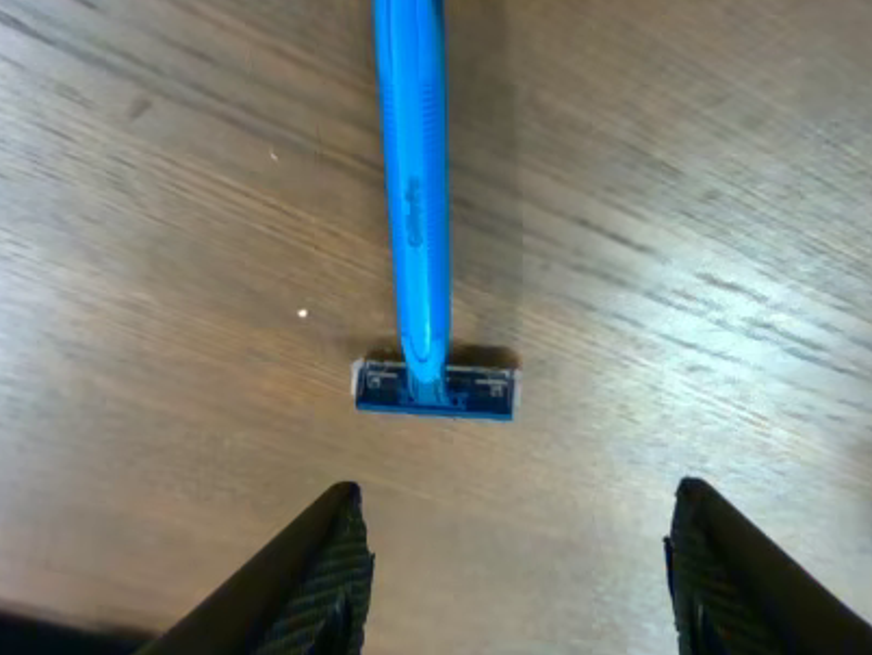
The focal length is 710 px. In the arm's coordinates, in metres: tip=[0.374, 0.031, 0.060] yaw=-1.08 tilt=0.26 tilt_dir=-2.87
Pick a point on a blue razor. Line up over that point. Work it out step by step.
Blue razor: pixel (408, 181)
Spot straight below the gripper: (542, 215)
Error right in the image ≈ -0.026 m
Error up in the image ≈ 0.014 m
Image right, in the arm's axes = (cos(yaw), sin(yaw)) = (cos(-1.08), sin(-1.08)) = (0.471, -0.882)
Image up, in the arm's axes = (-sin(yaw), cos(yaw)) = (0.882, 0.471)
Move = error right × image right + error up × image up = -0.026 × (0.471, -0.882) + 0.014 × (0.882, 0.471) = (0.000, 0.030) m
New position = tip + move = (0.374, 0.031) + (0.000, 0.030) = (0.374, 0.061) m
Length of the move = √(0.000² + 0.030²) = 0.030 m
Already lined up (within 0.02 m)? 0.030 ≥ 0.02, so no
